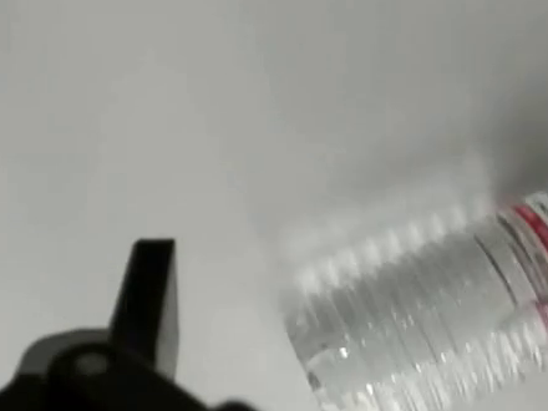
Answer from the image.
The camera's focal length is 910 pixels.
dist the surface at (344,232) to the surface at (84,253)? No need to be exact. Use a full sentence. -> distance from the surface at (344,232) to the surface at (84,253) is roughly 108 millimetres
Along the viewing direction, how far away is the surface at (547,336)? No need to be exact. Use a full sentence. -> By my estimate, the surface at (547,336) is 339 millimetres from the camera.
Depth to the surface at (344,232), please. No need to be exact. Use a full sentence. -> Looking through the camera, the surface at (344,232) is about 383 millimetres away.
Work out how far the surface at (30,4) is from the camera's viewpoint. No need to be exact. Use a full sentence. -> By my estimate, the surface at (30,4) is 341 millimetres from the camera.
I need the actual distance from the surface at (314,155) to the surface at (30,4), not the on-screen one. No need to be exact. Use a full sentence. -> The distance separating the surface at (314,155) and the surface at (30,4) is roughly 126 millimetres.
